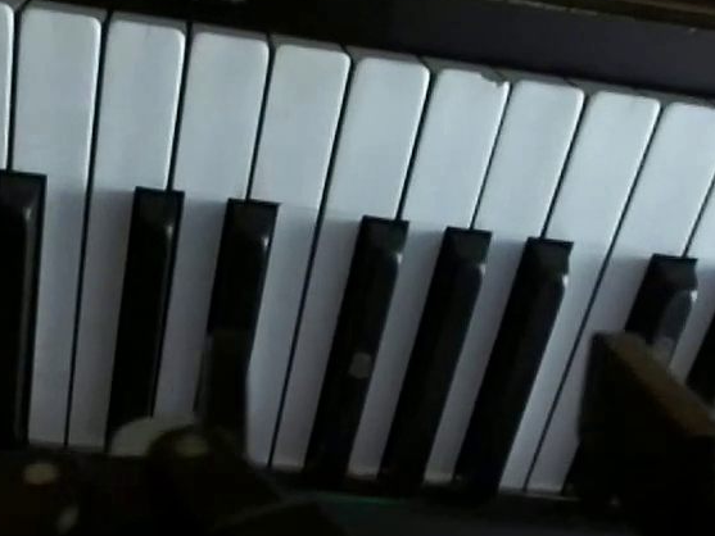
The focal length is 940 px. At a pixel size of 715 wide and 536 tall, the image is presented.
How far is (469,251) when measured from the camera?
0.297 m

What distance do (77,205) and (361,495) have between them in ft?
0.456

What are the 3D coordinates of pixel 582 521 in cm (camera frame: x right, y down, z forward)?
(7.8, 8.9, 34.1)

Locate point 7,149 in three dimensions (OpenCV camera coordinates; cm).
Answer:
(-10.3, -3.5, 26.7)

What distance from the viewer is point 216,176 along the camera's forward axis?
280 mm

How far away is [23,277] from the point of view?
27.7 cm

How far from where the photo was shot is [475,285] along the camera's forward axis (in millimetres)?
299

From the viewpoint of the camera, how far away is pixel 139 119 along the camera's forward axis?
0.269 metres

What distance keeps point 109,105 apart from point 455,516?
0.180 metres

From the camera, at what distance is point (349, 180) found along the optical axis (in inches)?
11.29

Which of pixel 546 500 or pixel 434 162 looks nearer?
pixel 434 162

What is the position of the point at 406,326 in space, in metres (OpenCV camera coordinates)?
(0.015, 0.019, 0.308)

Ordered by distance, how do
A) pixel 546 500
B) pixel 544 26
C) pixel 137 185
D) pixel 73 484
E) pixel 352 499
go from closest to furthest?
pixel 73 484, pixel 137 185, pixel 544 26, pixel 352 499, pixel 546 500

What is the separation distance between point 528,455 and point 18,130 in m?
0.204

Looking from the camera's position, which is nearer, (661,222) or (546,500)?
(661,222)

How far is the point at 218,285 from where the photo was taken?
29.3 cm

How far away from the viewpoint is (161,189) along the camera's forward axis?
0.915ft

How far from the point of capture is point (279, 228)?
0.290 metres

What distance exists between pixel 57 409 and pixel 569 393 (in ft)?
0.569

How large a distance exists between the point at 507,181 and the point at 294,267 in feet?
0.230

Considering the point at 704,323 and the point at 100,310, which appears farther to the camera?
the point at 704,323

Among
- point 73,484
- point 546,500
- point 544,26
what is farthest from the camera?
point 546,500

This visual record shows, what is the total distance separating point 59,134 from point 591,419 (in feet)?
0.567
